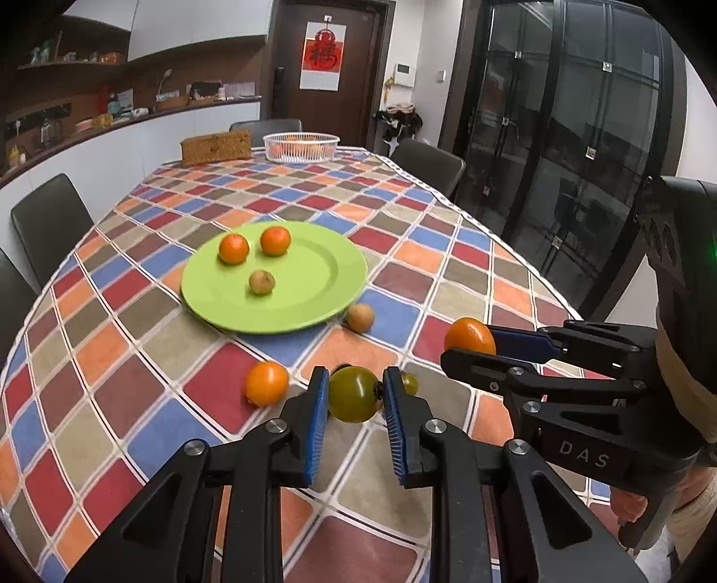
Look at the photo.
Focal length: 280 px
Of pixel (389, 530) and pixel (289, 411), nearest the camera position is pixel (289, 411).
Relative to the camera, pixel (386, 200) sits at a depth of 558 mm.
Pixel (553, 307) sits 340 mm from the camera.
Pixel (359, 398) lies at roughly 116 mm from the camera.
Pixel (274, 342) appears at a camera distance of 238 mm.
